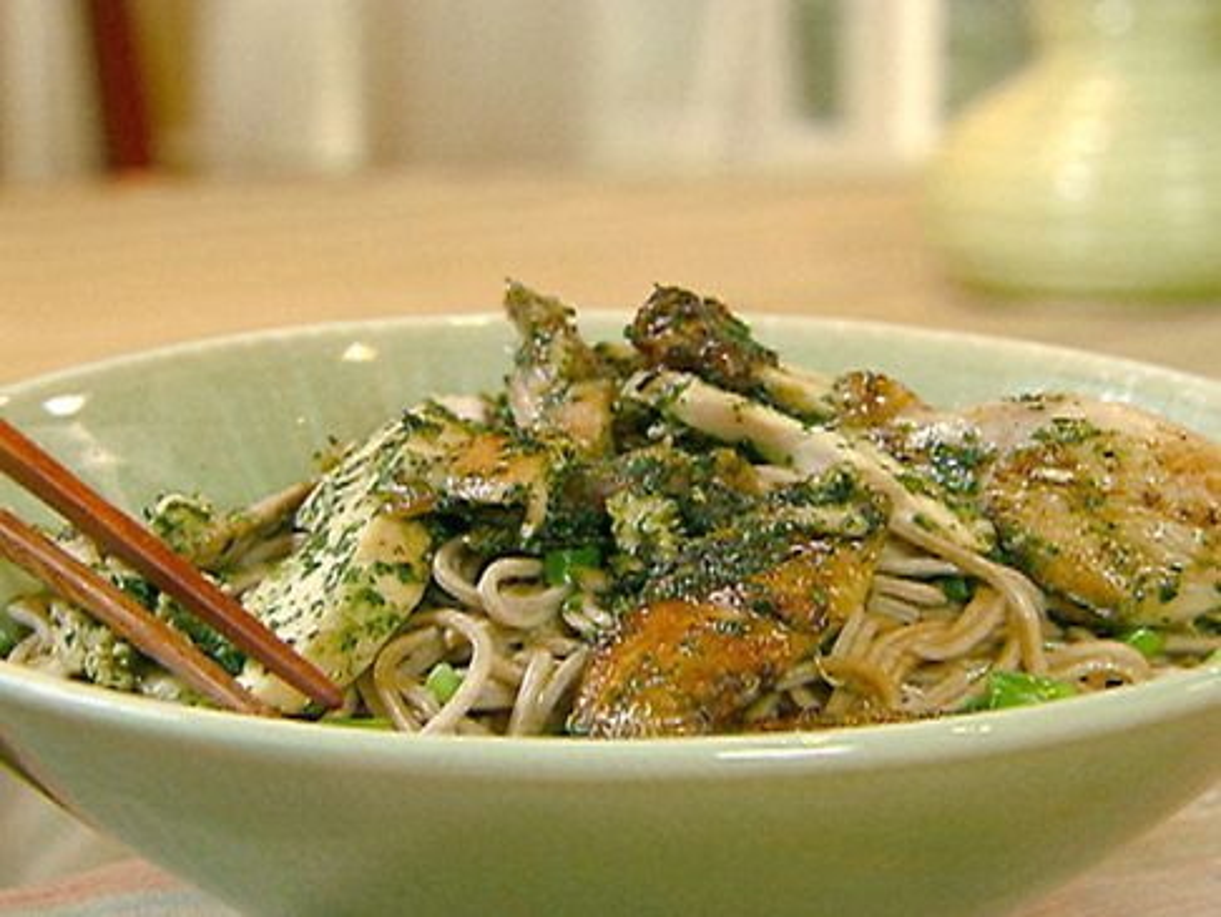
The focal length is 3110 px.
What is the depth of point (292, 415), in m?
0.774
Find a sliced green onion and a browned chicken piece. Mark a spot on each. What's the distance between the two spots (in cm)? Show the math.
Sliced green onion: at (1023, 689), depth ≈ 60.9 cm
Browned chicken piece: at (684, 672), depth ≈ 58.1 cm
Difference across the image ≈ 6.7 cm
Depth difference = 60.9 − 58.1 = 2.8 cm
Straight-line distance = √(difference across the image² + depth difference²) = √(6.7² + 2.8²) = 7.3 cm
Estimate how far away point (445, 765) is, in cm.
49.3
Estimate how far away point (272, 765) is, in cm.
50.3
